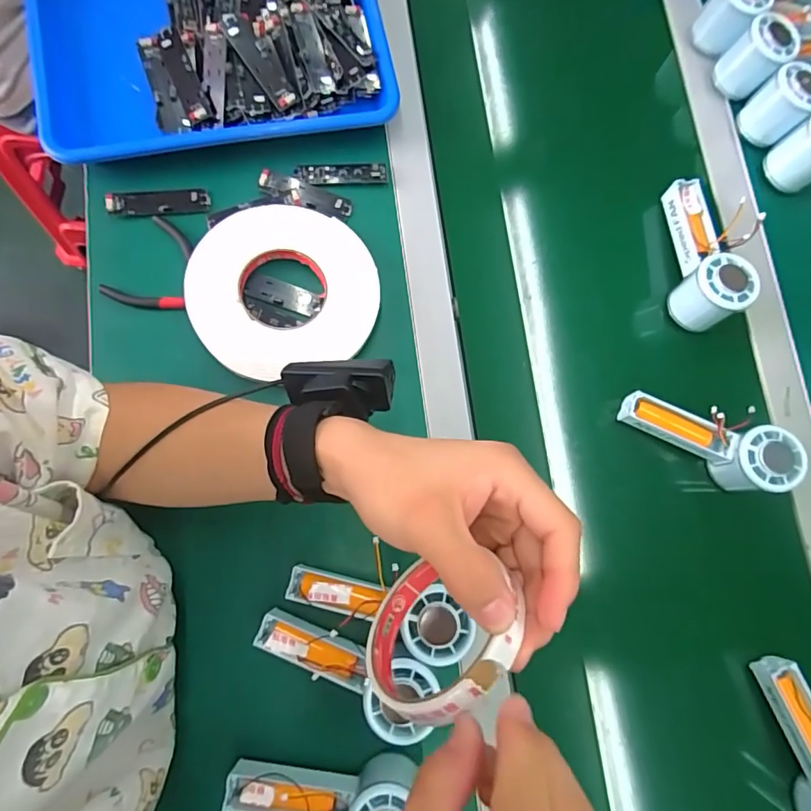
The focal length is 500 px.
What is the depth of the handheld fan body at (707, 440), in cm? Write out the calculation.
Endpoints: (616, 419), (808, 469)
True span ≈ 18.5 cm
Span in the image = √((808 - 616)² + (469 - 419)²) = 198 px
Depth = focal length · true span / span in the image = 500 · 18.5 / 198 = 46.7 cm
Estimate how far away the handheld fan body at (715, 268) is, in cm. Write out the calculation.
Endpoints: (667, 188), (744, 311)
True span ≈ 14.8 cm
Span in the image = √((744 - 667)² + (311 - 188)²) = 145 px
Depth = focal length · true span / span in the image = 500 · 14.8 / 145 = 51.0 cm
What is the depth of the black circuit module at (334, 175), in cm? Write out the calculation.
Endpoints: (294, 175), (387, 173)
True span ≈ 9.4 cm
Span in the image = √((387 - 294)² + (175 - 173)²) = 93 px
Depth = focal length · true span / span in the image = 500 · 9.4 / 93 = 50.5 cm
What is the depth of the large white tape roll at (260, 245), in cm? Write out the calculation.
Endpoints: (183, 292), (380, 292)
True span ≈ 18.2 cm
Span in the image = 380 - 183 = 197 px
Depth = focal length · true span / span in the image = 500 · 18.2 / 197 = 46.2 cm
